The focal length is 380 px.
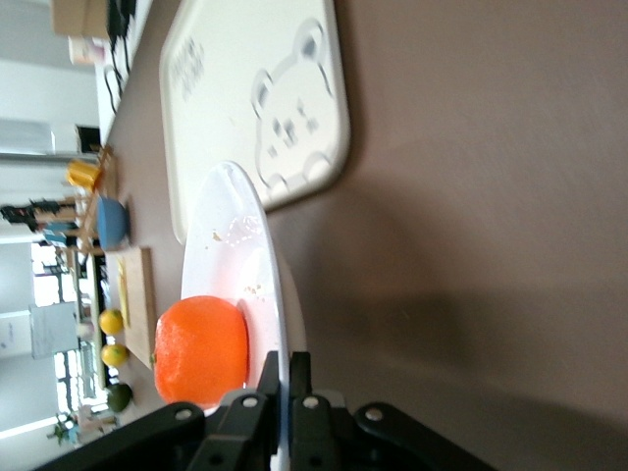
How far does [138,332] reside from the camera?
801 millimetres

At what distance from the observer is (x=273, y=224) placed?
1.014 feet

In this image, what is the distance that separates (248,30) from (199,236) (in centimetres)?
18.2

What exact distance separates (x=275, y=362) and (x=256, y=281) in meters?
0.11

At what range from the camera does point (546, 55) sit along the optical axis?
0.14 meters

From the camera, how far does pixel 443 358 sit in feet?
0.59

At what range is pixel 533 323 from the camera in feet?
0.47

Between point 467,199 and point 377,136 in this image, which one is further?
point 377,136

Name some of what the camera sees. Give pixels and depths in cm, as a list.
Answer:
- plate (239, 254): 26.9 cm
- orange (201, 350): 23.4 cm

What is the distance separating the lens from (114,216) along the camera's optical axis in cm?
90.7

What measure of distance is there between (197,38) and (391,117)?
340 millimetres

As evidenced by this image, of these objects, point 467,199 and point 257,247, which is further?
point 257,247

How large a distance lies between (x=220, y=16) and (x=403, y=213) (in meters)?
0.31

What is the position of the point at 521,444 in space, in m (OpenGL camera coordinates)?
(0.082, -0.083, -0.150)

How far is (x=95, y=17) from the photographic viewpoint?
92.6 cm

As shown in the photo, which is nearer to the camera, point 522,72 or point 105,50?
point 522,72

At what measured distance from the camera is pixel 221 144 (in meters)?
0.39

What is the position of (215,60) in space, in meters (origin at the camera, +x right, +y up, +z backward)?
(-0.105, 0.183, -0.391)
